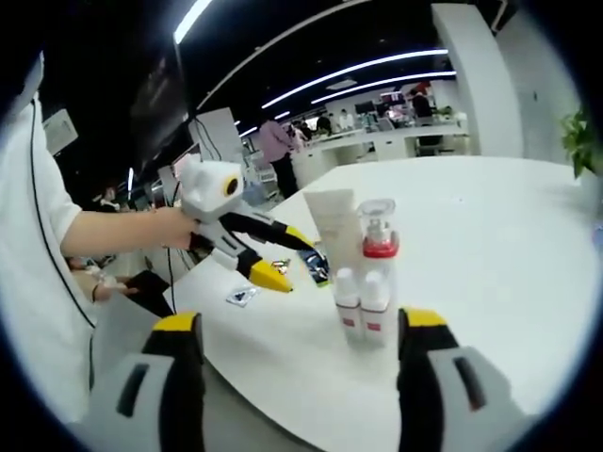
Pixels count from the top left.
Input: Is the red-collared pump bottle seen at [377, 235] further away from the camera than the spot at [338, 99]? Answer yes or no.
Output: no
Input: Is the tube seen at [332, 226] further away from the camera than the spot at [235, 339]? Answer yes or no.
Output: no
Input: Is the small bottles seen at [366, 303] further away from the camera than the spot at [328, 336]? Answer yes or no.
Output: no
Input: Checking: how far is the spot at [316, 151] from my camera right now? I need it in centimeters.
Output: about 269.8 cm
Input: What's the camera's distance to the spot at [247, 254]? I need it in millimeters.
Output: about 220 mm
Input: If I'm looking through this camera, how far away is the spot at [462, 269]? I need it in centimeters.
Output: about 24.0 cm
